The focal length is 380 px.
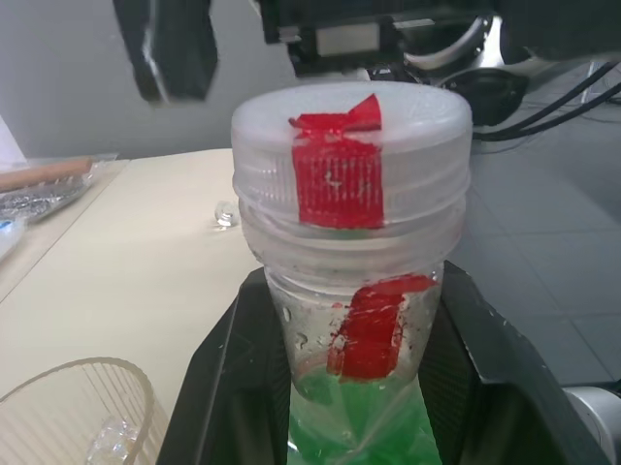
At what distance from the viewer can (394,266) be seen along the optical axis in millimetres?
57

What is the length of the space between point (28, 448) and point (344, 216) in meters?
0.167

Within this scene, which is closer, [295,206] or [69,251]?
[295,206]

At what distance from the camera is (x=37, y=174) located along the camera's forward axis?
0.493 metres

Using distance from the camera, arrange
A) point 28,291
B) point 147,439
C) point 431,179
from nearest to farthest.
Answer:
point 431,179
point 147,439
point 28,291

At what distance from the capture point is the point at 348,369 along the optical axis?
66mm

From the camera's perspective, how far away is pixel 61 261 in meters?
0.377

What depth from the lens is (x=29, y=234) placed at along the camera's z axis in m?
0.425

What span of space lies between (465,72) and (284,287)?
0.833ft

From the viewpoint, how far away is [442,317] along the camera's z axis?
6.4 centimetres

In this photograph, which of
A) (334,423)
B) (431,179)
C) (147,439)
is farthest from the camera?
(147,439)

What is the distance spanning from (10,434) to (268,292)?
5.53 inches

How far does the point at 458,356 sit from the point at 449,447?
0.057 ft

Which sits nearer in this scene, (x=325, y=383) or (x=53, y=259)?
(x=325, y=383)

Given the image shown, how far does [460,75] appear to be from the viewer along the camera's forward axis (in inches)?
10.28

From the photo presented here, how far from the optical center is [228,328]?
63mm

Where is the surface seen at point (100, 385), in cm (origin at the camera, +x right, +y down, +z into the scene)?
(-8.8, 6.4, 15.6)

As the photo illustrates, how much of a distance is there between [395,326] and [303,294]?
0.016 m

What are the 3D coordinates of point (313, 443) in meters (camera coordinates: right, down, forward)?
(0.000, 0.047, 0.084)

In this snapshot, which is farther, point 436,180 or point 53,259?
point 53,259

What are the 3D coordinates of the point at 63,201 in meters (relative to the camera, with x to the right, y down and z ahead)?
(-0.306, -0.037, 0.461)

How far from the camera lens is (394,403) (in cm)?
7.4
